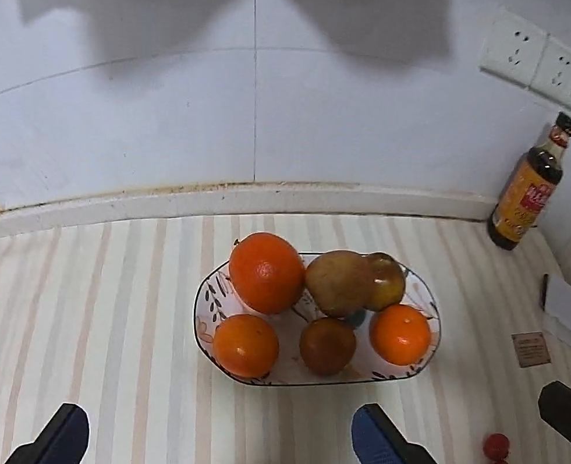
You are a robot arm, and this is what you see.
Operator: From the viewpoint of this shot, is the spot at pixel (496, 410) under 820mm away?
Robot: Yes
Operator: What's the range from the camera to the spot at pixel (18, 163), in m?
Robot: Approx. 0.369m
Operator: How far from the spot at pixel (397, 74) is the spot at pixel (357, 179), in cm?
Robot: Approx. 16.5cm
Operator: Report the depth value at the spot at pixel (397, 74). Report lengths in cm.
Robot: Approx. 37.2cm
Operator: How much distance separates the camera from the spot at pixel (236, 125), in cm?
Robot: Approx. 40.5cm
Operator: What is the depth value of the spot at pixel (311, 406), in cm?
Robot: Approx. 32.8cm
